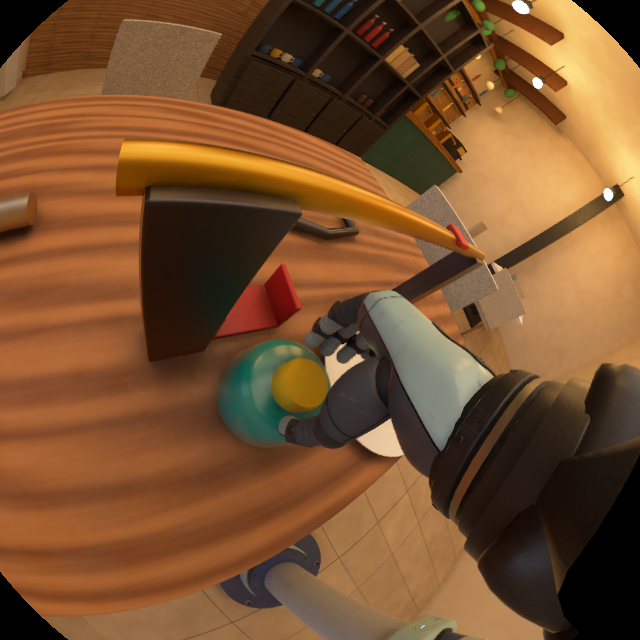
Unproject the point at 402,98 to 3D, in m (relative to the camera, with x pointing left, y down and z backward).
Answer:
(-1.112, -2.986, -2.216)

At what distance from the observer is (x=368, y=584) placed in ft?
2.620

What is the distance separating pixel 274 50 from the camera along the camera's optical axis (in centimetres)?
126.0

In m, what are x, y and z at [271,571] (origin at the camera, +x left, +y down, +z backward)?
(0.177, 0.919, -0.545)

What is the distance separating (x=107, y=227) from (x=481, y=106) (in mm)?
7132

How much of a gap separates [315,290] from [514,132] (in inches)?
255.14

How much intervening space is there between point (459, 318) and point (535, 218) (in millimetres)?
3289

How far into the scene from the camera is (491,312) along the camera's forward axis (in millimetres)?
2014

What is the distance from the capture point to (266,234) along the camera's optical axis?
0.094m

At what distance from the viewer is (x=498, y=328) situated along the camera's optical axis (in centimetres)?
435.2

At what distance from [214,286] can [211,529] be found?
219 millimetres

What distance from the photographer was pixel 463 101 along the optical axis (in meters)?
3.066

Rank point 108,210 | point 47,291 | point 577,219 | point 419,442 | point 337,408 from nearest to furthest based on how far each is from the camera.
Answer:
point 419,442 < point 337,408 < point 47,291 < point 108,210 < point 577,219

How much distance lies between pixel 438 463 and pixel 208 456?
0.206 m

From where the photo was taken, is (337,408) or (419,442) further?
(337,408)

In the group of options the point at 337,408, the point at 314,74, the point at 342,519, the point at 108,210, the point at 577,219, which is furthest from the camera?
the point at 577,219

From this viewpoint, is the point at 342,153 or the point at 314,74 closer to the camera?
the point at 342,153

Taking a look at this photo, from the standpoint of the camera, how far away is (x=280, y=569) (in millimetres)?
549

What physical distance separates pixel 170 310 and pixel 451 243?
250 mm

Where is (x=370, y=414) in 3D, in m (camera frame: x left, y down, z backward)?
(-0.021, 0.039, -0.095)

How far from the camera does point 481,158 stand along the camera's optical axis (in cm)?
382.5

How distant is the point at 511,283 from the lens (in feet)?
5.967

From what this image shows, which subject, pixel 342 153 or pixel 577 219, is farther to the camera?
pixel 577 219
